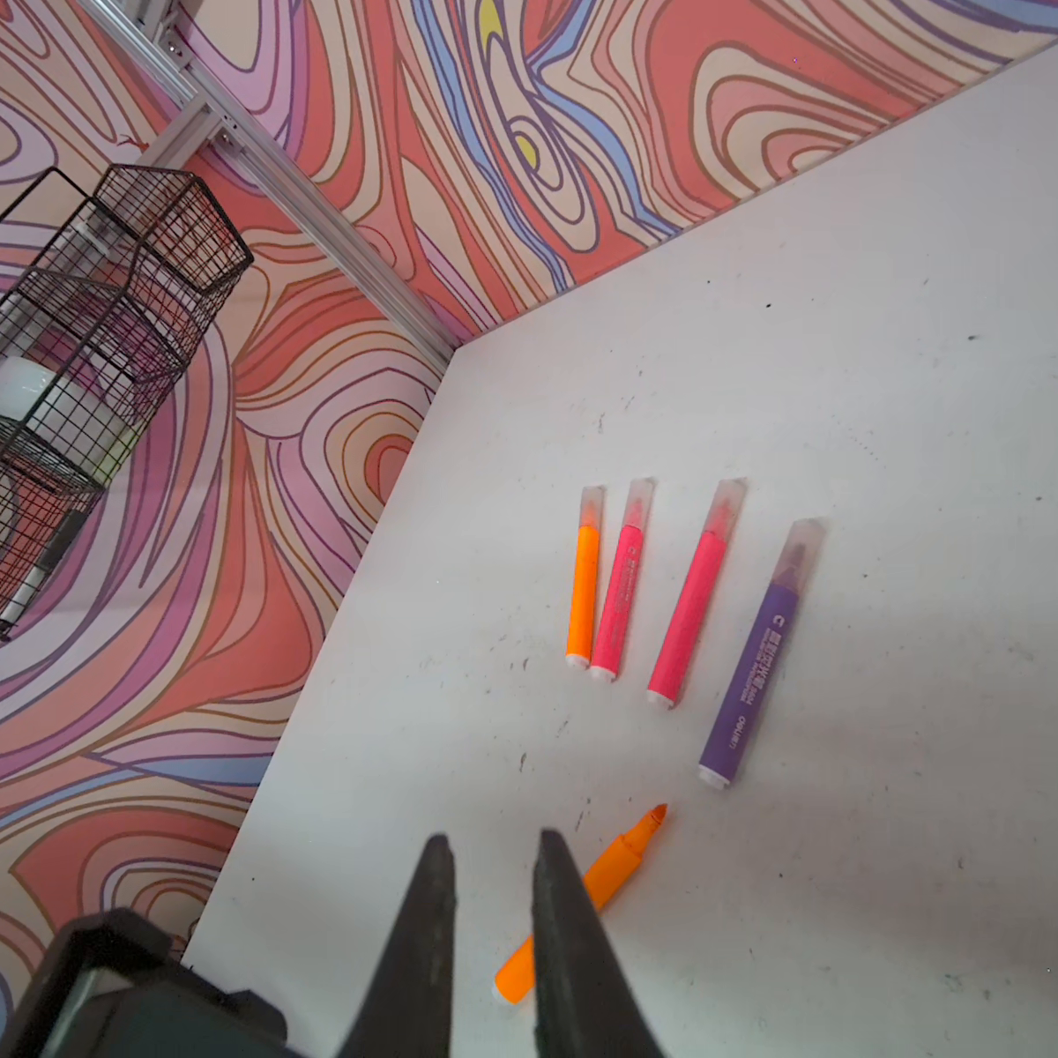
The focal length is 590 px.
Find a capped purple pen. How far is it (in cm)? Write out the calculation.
Location: (751, 676)
Opposite edges: (711, 784), (815, 521)
Apparent size = √((815 - 711)² + (784 - 521)²) = 283 px
True size ≈ 14.3 cm
Distance = focal length · true size / apparent size = 590 · 14.3 / 283 = 29.8 cm
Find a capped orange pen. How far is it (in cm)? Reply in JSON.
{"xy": [584, 597], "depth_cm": 39.8}
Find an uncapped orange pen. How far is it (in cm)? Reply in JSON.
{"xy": [628, 857], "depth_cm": 29.0}
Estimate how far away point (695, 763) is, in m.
0.302
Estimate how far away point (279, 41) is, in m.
0.599
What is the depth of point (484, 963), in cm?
32.2
